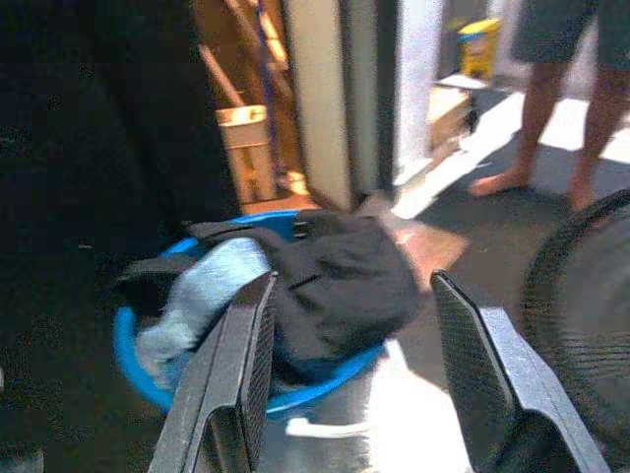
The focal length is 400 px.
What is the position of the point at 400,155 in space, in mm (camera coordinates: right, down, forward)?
(244, -220, 1161)

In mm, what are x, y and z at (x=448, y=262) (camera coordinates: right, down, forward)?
(346, 82, 1045)

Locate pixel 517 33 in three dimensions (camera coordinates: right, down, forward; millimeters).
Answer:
(527, -516, 1044)

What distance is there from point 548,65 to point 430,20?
326 millimetres

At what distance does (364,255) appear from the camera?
421 mm

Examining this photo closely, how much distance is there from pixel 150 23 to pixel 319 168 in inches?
31.58

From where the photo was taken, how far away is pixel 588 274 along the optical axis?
0.41 meters

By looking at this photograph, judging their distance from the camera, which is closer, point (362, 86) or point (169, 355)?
point (169, 355)

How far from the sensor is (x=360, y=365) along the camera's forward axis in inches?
13.23

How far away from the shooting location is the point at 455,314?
0.10 m

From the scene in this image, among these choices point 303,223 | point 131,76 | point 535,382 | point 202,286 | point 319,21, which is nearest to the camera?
point 535,382

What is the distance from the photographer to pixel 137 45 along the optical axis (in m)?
0.42

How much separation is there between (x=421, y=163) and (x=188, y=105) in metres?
0.91

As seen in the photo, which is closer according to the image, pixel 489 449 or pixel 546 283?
pixel 489 449

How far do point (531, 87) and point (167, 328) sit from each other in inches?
45.38

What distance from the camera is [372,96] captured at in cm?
105.5

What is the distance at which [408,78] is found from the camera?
3.500 feet

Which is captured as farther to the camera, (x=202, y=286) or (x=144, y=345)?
(x=144, y=345)

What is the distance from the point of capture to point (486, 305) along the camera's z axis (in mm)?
88

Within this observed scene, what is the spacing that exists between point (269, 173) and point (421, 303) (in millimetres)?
1029

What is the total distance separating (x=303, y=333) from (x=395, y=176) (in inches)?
36.67

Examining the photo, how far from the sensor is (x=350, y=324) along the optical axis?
1.061 feet

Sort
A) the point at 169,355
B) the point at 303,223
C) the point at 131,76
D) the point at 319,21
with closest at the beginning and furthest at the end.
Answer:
the point at 169,355, the point at 131,76, the point at 303,223, the point at 319,21
